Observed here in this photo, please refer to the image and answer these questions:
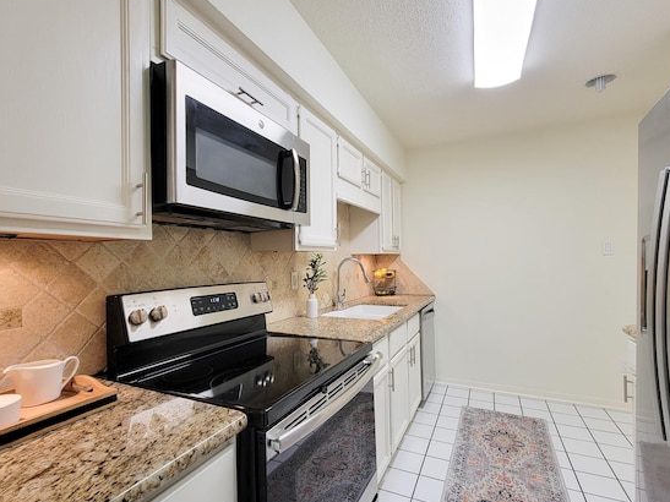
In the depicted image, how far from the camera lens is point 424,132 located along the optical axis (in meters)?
3.11

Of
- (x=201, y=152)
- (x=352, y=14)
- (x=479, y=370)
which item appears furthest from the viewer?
(x=479, y=370)

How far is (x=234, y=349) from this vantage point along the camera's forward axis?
1391mm

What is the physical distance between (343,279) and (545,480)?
1822 millimetres

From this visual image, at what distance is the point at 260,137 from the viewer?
1277 millimetres

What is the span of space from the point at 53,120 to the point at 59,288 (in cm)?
51

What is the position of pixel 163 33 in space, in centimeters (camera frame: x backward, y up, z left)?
(-100, 63, 50)

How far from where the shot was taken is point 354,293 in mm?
3049

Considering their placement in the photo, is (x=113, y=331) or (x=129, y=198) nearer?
(x=129, y=198)

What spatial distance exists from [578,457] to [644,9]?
2.43m

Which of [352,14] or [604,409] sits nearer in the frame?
[352,14]

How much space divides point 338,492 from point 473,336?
248cm

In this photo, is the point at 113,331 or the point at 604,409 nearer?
the point at 113,331

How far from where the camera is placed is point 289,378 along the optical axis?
1010 millimetres

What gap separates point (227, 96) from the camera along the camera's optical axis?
3.70 feet

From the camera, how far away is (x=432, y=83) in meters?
2.28

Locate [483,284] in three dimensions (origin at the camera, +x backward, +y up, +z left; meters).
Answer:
(-3.21, -0.32, -1.39)

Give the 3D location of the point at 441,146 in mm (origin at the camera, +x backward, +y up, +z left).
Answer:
(-3400, 1022, -1044)

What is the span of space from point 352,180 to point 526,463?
2.05 m

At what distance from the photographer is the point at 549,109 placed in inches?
105

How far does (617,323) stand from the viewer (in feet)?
9.07

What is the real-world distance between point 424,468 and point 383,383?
2.14 feet

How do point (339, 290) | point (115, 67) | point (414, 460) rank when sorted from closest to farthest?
point (115, 67)
point (414, 460)
point (339, 290)
